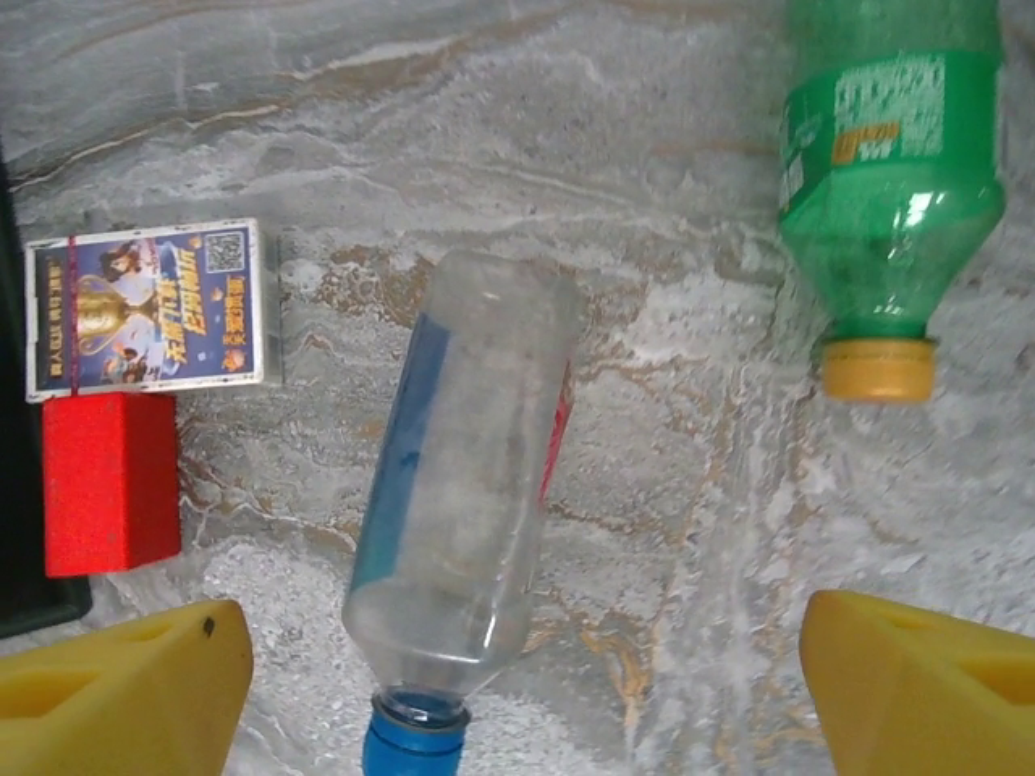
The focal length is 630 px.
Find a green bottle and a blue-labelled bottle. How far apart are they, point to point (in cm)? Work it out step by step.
Green bottle: at (893, 198), depth: about 17.2 cm
Blue-labelled bottle: at (437, 615), depth: about 17.7 cm
Gap in the image plane: about 17.1 cm
Depth gap = 17.7 - 17.2 = 0.5 cm
Total distance = sqrt(gap in the image plane^2 + depth gap^2) = sqrt(17.1^2 + 0.5^2) = 17.1 cm
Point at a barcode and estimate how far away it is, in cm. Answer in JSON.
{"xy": [223, 249], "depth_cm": 22.4}
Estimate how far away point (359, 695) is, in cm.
22.5
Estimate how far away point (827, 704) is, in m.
0.09
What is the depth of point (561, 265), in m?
0.23
